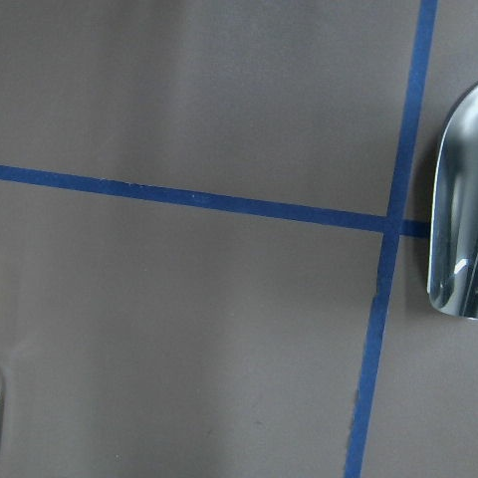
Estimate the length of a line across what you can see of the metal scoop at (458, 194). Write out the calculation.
Actual size ≈ 12.2 cm
Edge pixels: (458, 104), (458, 315)
Apparent size = 315 − 104 = 211 px
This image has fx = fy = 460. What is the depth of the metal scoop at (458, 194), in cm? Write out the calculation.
Depth = focal length × actual size / apparent size = 460 × 12.2 / 211 = 26.6 cm
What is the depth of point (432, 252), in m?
0.271
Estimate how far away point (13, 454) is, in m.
0.315
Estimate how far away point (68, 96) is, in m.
0.306
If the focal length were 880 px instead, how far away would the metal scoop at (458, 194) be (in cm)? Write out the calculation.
Depth = focal length × actual size / apparent size = 880 × 12.2 / 211 = 50.9 cm
